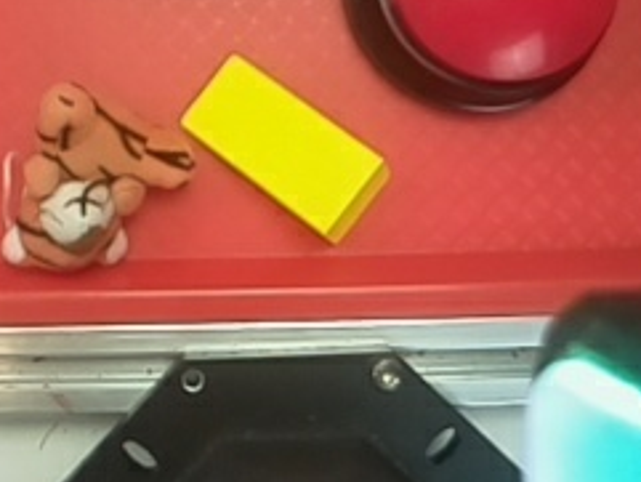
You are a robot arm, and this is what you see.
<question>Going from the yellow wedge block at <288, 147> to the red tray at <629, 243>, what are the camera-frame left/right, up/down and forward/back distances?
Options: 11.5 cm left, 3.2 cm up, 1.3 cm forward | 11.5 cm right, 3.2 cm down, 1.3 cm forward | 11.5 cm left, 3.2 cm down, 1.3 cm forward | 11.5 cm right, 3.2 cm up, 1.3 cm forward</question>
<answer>11.5 cm right, 3.2 cm down, 1.3 cm forward</answer>
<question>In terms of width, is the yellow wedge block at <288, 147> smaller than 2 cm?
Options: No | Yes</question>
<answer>No</answer>
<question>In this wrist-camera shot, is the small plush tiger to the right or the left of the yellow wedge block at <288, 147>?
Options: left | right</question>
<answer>left</answer>
